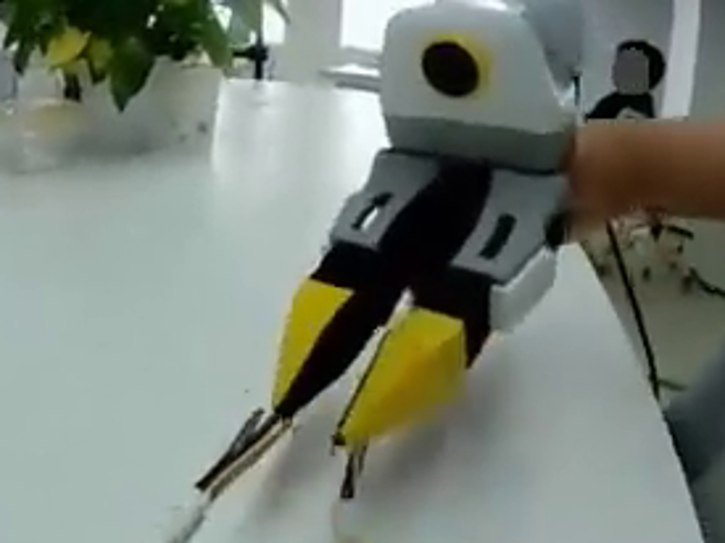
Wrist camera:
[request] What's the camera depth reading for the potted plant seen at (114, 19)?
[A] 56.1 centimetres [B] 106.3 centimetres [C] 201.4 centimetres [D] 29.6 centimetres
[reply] [A] 56.1 centimetres
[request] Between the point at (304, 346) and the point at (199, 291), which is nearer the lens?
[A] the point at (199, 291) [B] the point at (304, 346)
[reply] [B] the point at (304, 346)
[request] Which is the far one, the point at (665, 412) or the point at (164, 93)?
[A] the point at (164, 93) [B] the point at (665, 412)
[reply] [A] the point at (164, 93)
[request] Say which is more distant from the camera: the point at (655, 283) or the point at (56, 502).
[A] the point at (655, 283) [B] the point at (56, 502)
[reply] [A] the point at (655, 283)
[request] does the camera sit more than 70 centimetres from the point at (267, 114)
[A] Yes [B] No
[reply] [A] Yes
